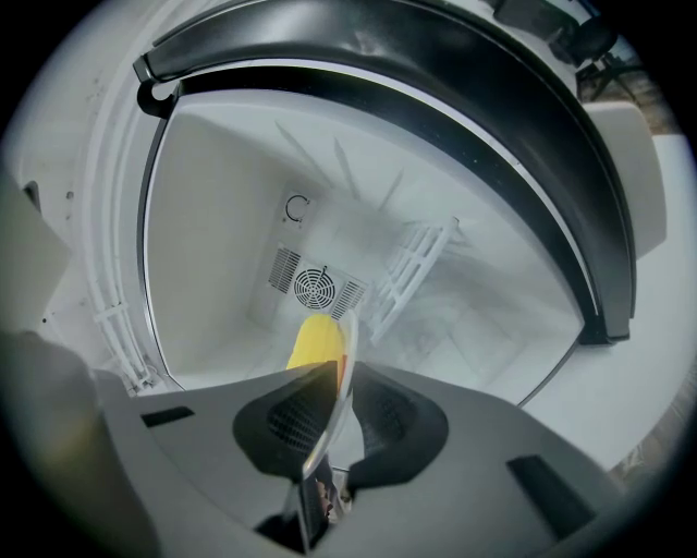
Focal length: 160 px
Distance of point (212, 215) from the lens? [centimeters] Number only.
16
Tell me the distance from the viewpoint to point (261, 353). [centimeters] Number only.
32
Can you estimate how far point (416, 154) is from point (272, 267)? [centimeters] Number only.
31
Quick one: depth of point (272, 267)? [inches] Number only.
12
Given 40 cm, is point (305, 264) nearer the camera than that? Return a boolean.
true
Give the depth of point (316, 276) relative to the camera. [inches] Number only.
12
